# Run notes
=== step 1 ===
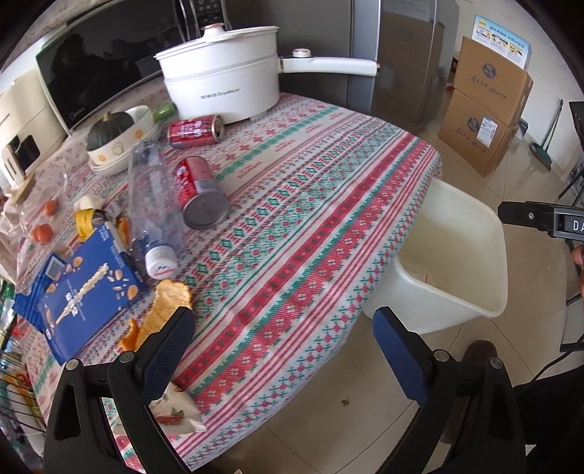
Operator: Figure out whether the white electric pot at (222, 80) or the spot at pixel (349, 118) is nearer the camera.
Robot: The closer one is the white electric pot at (222, 80).
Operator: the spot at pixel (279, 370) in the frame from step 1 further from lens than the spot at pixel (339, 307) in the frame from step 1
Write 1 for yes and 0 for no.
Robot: 0
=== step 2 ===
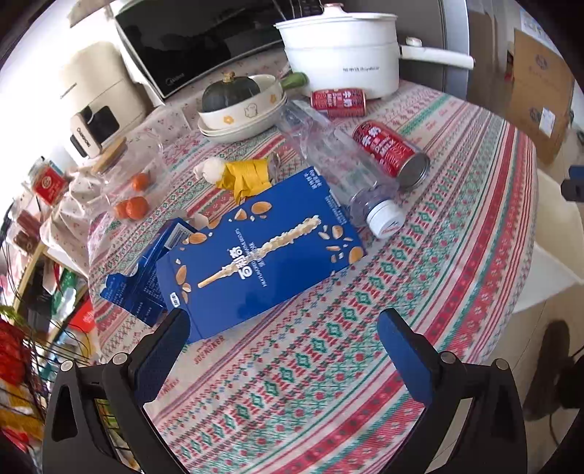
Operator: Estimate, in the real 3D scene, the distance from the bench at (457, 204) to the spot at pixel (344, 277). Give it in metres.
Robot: Just about 0.155 m.
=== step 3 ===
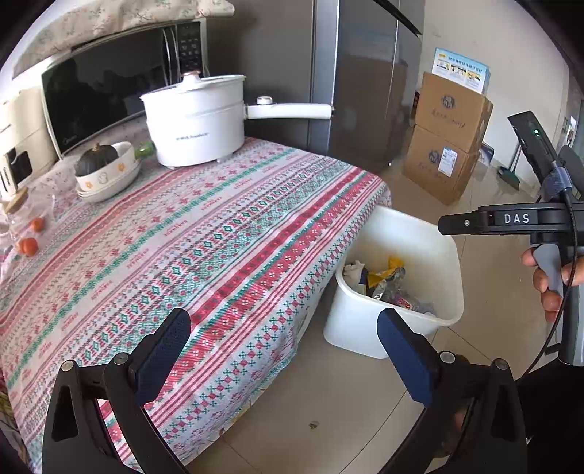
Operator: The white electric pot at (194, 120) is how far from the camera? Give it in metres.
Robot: It's 0.348 m away.
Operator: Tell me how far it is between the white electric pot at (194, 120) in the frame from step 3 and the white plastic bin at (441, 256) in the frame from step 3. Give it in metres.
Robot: 0.559 m
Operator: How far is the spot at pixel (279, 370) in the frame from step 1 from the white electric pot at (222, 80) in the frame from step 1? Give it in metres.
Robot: Around 0.394 m, point to point.
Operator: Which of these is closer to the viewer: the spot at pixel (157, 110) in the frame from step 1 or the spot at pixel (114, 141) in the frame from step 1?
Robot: The spot at pixel (114, 141) in the frame from step 1 is closer to the camera.
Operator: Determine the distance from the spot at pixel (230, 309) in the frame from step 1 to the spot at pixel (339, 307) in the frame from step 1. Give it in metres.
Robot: Looks like 0.096 m.
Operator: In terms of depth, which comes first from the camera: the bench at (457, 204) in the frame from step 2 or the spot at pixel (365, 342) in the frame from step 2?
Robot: The spot at pixel (365, 342) in the frame from step 2 sits closer.
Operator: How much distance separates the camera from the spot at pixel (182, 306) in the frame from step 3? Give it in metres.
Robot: Depth: 0.218 m.
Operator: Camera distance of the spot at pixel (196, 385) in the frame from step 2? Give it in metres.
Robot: Estimated at 0.174 m.
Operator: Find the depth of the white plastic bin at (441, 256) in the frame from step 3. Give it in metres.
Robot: Approximately 0.386 m.
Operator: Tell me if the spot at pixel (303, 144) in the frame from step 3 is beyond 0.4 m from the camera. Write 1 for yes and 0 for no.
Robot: 1
